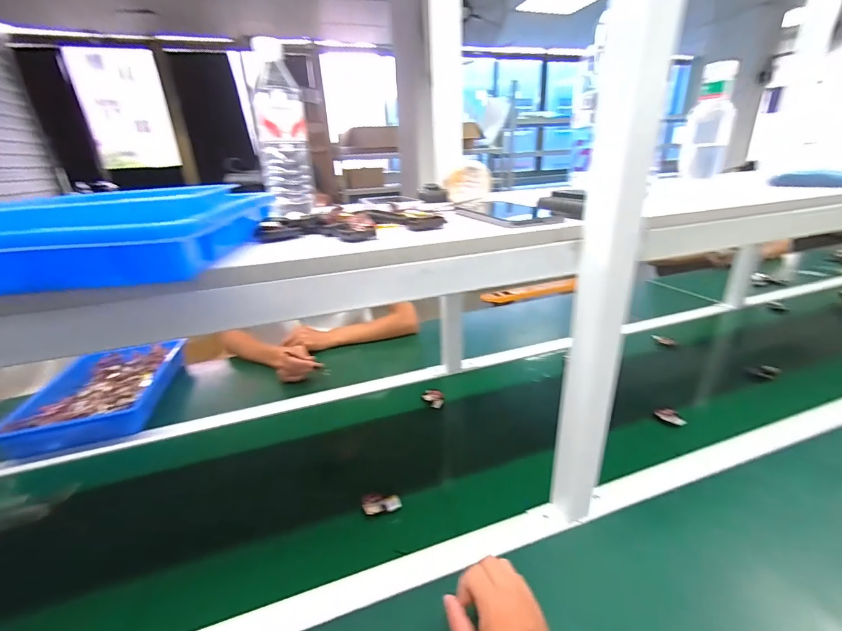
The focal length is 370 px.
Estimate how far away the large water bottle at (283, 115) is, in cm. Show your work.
Endpoints: (269, 37), (292, 214)
Physical span ≈ 24.3 cm
Span in the image = √((292 - 269)² + (214 - 37)²) = 178 px
Distance = focal length × physical span / span in the image = 370 × 24.3 / 178 = 50.5 cm
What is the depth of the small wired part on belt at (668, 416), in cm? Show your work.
Endpoints: (655, 409), (685, 425)
Physical span ≈ 6.5 cm
Span in the image = √((685 - 655)² + (425 - 409)²) = 34 px
Distance = focal length × physical span / span in the image = 370 × 6.5 / 34 = 70.7 cm
